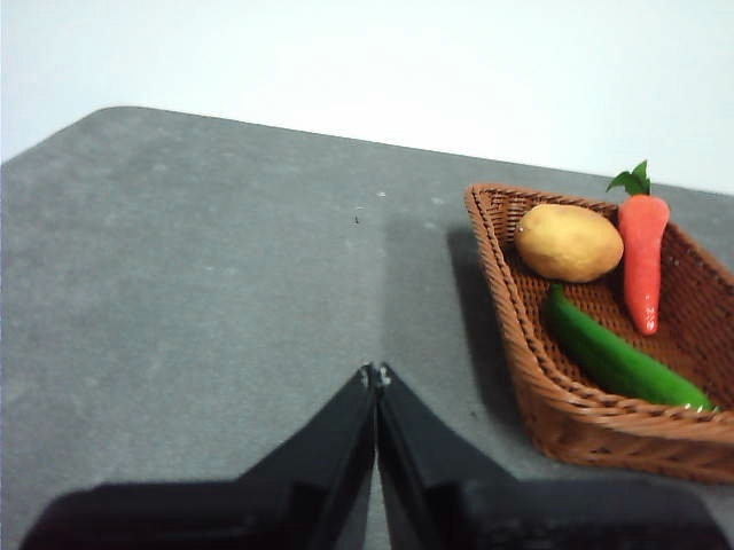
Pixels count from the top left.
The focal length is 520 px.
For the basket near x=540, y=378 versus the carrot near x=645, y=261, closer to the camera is the basket.
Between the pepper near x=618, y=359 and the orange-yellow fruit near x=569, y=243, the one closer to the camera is the pepper.
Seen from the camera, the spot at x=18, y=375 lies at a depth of 27.2cm.
